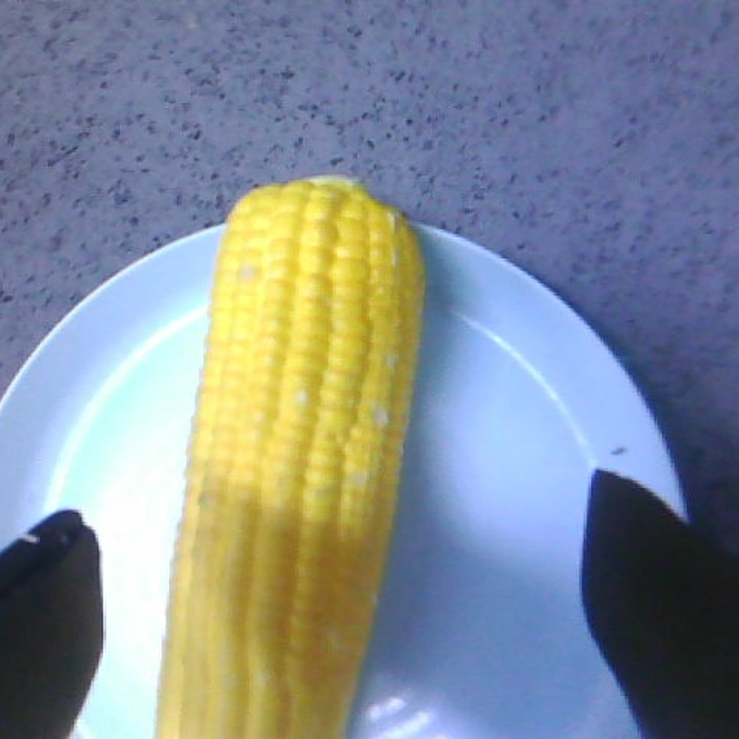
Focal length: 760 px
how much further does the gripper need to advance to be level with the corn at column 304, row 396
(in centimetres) It's 5.0 centimetres.
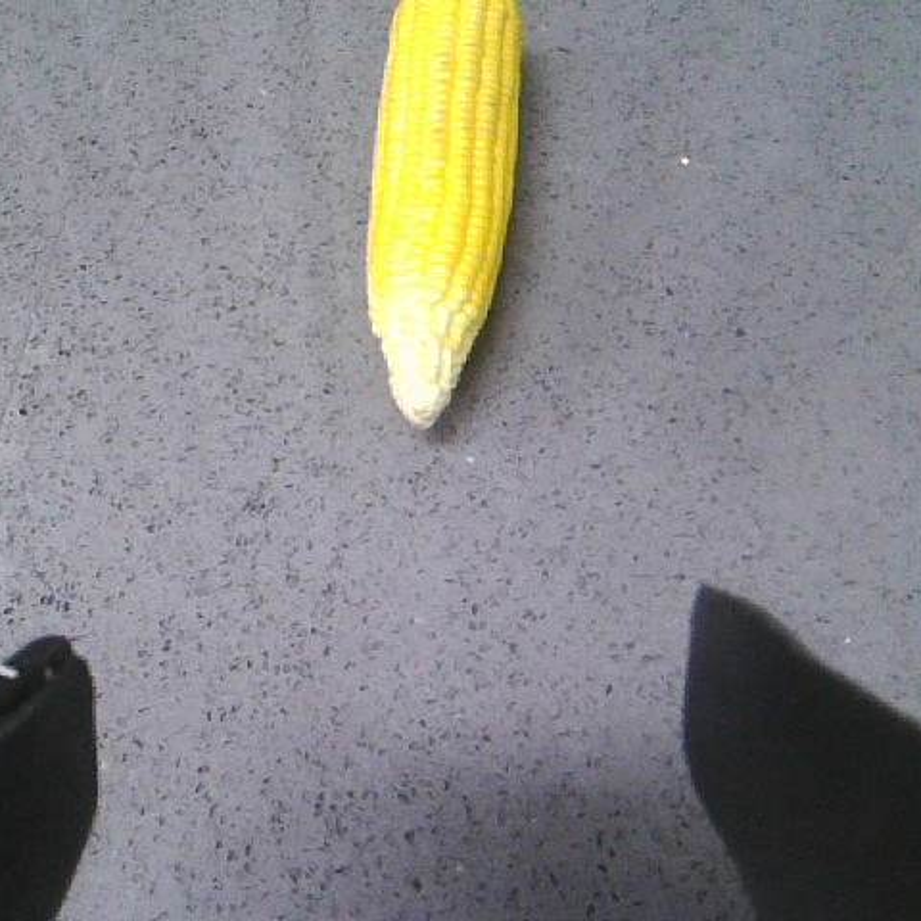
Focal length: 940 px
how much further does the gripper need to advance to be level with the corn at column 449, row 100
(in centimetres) It's 23.1 centimetres.
